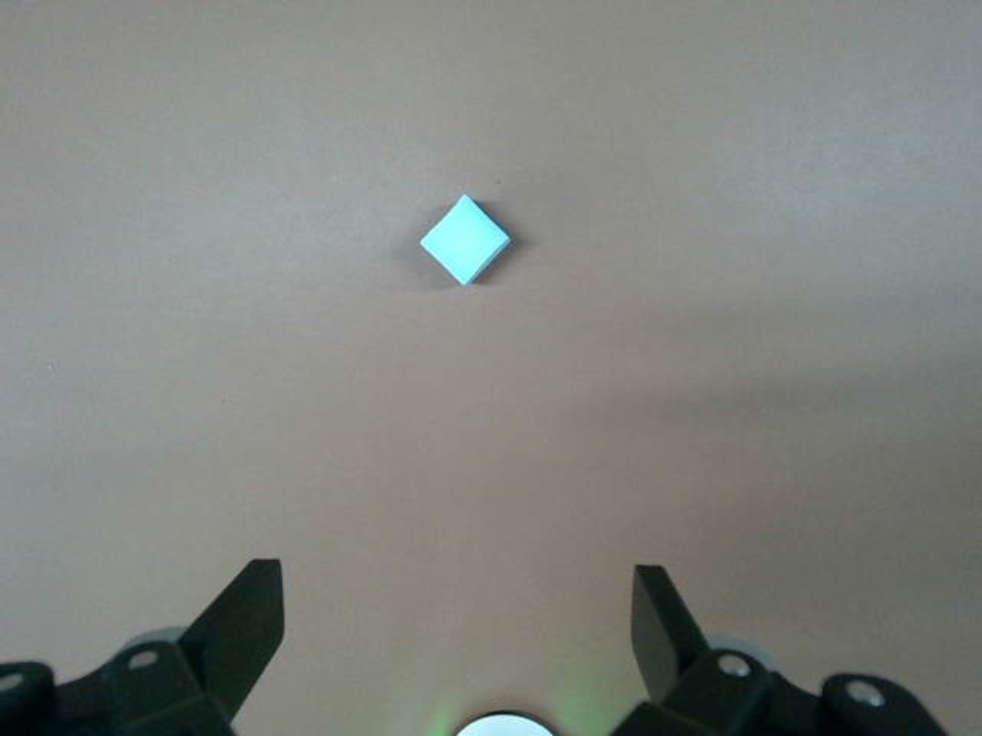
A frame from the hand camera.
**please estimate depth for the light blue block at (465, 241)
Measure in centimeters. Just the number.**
54.9

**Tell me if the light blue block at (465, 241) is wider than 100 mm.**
no

